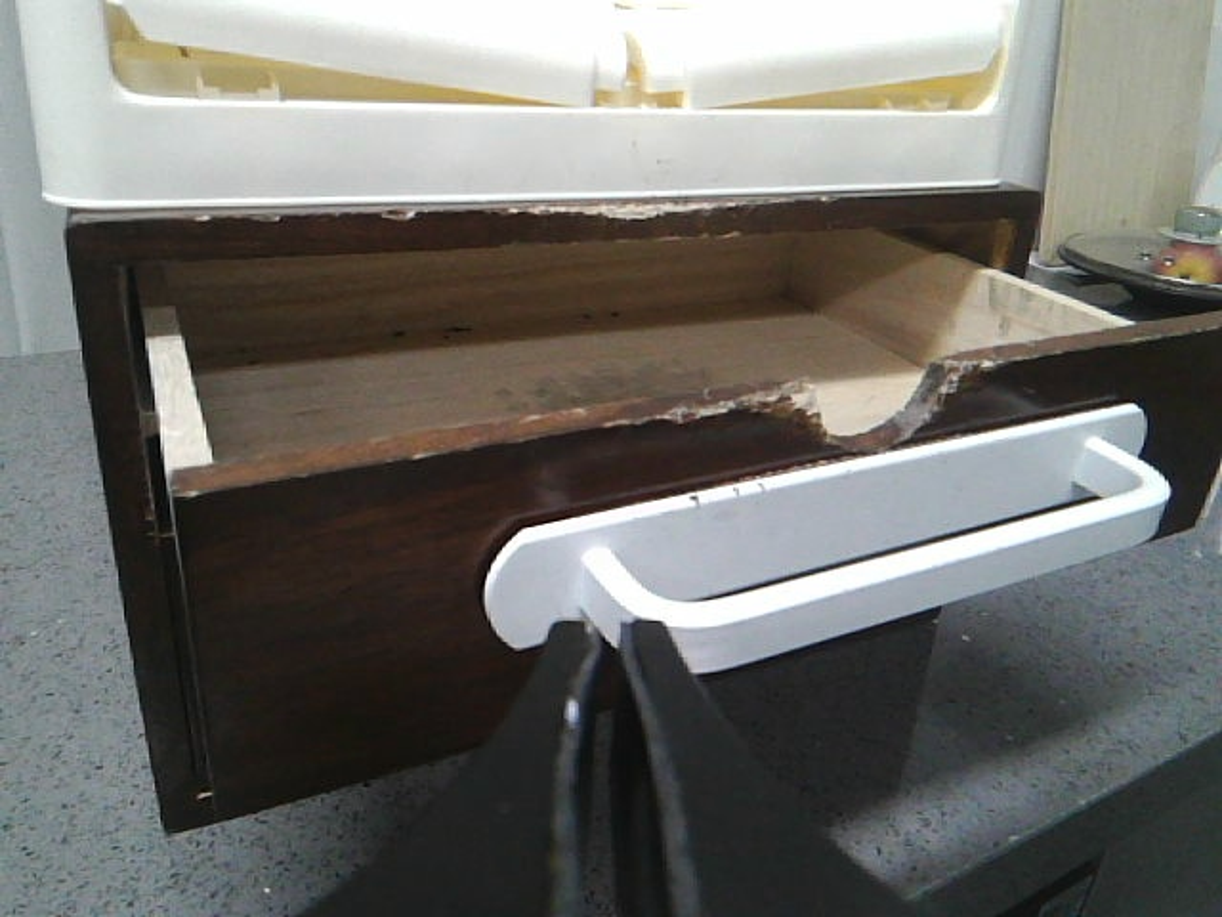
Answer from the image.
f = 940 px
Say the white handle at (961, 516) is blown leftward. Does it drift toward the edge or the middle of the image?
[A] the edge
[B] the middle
[B]
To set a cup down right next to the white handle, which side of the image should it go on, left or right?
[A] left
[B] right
[B]
